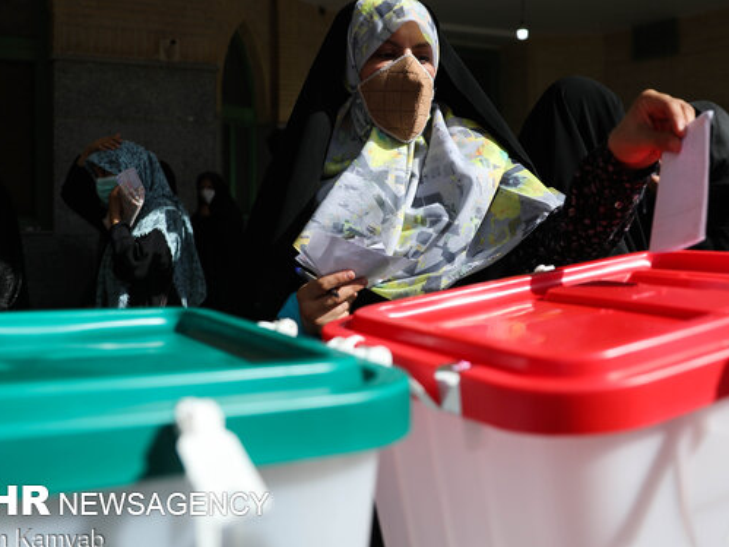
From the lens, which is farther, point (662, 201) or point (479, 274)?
point (479, 274)

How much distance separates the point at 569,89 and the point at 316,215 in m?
1.09

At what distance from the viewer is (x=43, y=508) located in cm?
51

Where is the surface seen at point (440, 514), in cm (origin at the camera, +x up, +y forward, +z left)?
(-24, 81, -8)

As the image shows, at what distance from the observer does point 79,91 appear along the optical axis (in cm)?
642

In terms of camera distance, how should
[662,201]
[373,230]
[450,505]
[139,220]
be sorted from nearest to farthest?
[450,505]
[662,201]
[373,230]
[139,220]

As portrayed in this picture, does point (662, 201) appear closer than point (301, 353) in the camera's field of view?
No

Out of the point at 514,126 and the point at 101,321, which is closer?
the point at 101,321

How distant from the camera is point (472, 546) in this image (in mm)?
779

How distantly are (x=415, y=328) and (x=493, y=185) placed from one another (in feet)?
2.51

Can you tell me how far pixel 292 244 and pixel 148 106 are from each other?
5.68 metres

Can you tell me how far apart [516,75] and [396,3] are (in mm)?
11940

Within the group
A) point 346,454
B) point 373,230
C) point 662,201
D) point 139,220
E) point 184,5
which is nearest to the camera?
point 346,454

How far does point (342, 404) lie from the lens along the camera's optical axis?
1.92ft

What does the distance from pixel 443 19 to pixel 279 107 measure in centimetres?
354

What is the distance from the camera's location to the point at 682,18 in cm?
1204

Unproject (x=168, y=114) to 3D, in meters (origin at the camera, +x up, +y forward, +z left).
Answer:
(1.38, 6.84, 1.70)

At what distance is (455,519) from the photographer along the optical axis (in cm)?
79

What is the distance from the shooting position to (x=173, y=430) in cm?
52

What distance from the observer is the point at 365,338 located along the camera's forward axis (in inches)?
34.4

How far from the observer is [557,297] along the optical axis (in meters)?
1.04

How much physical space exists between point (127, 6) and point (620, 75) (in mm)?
8677

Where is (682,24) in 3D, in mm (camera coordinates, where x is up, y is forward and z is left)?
(3736, 12050, -4774)
